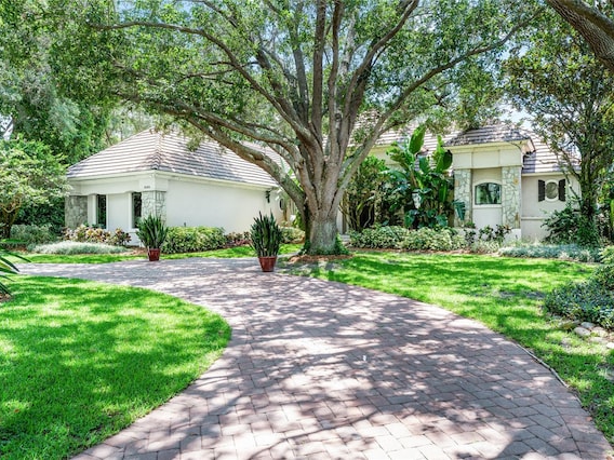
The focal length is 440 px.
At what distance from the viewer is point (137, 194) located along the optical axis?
19.2 m

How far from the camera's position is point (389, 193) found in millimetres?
19059

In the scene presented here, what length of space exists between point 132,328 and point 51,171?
15.6 metres

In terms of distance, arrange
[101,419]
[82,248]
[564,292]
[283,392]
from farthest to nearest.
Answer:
[82,248]
[564,292]
[283,392]
[101,419]

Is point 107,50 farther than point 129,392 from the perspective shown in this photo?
Yes

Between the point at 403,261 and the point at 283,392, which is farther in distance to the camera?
the point at 403,261

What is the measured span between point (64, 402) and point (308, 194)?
10560 millimetres

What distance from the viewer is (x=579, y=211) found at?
1566 centimetres

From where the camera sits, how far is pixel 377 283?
9383mm

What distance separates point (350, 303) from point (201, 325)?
265cm

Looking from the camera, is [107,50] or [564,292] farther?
[107,50]

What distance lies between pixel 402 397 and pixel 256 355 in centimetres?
181

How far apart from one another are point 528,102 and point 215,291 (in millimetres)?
12097

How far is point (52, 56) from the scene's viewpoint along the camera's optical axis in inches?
446

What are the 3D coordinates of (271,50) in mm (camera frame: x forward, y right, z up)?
(13858, -1087, 5609)

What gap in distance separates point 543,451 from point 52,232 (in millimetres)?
21912

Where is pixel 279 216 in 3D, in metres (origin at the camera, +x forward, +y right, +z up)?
(25.33, -1.56, 0.77)

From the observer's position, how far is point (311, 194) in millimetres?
13604

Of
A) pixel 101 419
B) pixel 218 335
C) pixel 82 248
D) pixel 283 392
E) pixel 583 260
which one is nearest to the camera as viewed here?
pixel 101 419

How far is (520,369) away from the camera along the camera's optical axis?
14.4 feet

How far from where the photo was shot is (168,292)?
8.75 m

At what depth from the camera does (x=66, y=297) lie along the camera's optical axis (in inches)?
313

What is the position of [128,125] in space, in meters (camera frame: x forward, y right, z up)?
(37.38, -14.84, 8.67)
